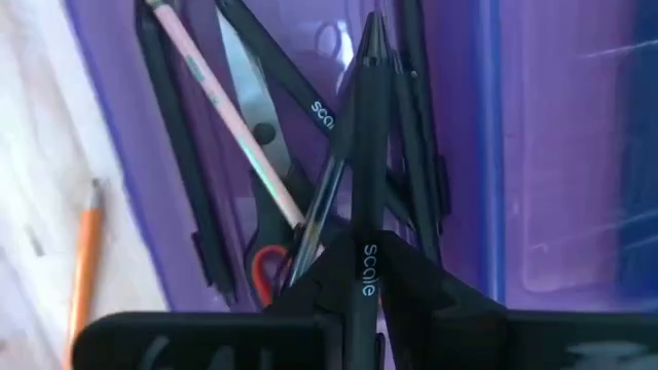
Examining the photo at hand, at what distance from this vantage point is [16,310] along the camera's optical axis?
0.552 ft

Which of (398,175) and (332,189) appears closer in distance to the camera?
(332,189)

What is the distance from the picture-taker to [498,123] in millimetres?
134

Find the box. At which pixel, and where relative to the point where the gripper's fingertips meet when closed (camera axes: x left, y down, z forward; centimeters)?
[536, 154], offset (-9.2, -3.5, 5.7)

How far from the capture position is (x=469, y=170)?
158mm

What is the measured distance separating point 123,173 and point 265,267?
0.080 metres

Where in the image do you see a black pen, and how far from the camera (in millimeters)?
(365,134), 93 millimeters

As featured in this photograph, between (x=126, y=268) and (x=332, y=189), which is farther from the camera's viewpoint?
(x=126, y=268)

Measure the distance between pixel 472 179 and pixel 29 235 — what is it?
0.214 meters

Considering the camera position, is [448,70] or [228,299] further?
[228,299]

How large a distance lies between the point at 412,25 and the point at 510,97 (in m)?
0.059

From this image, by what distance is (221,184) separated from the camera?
15.9 cm

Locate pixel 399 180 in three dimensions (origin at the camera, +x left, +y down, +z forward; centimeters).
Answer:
(-3.2, -0.3, 15.8)

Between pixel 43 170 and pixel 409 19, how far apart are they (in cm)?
17.8

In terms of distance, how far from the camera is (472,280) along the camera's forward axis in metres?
0.171

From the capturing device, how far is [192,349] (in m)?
0.036

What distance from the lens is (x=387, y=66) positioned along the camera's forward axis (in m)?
0.090

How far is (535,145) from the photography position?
165 mm

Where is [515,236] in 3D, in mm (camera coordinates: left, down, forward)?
(-98, 26, 175)
